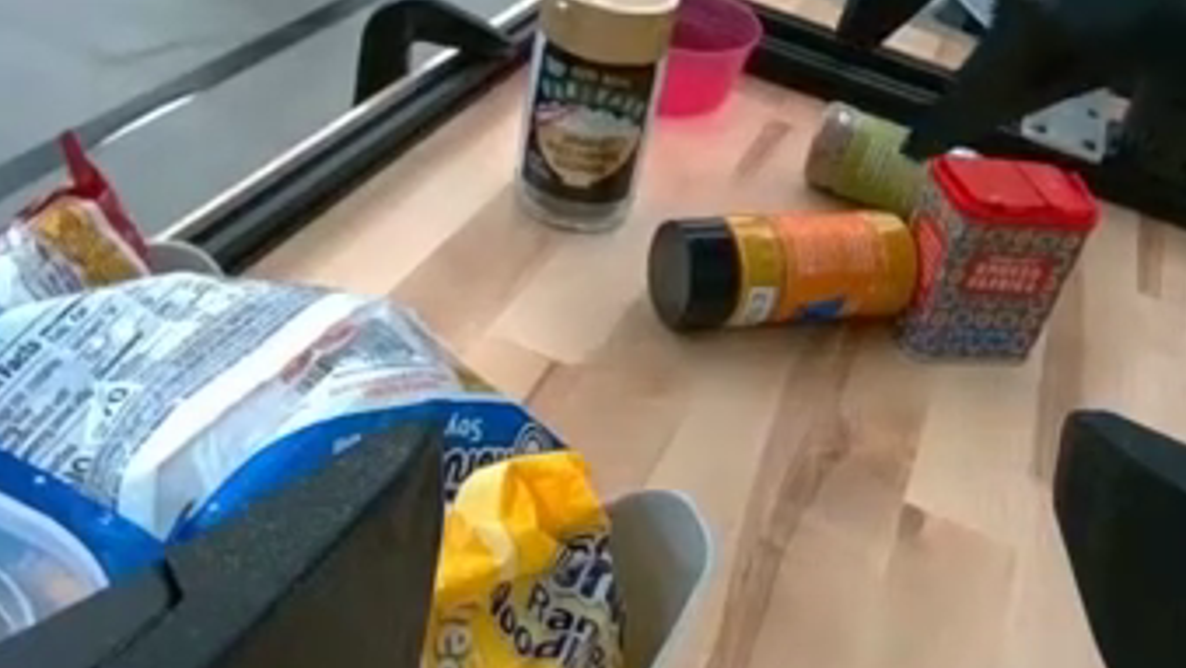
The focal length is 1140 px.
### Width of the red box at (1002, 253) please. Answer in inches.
roughly 2.5 in

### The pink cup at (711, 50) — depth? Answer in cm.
It's roughly 67.7 cm from the lens.

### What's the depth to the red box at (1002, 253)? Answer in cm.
Its depth is about 47.2 cm.

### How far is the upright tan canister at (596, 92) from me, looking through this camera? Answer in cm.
Approximately 48.8 cm.

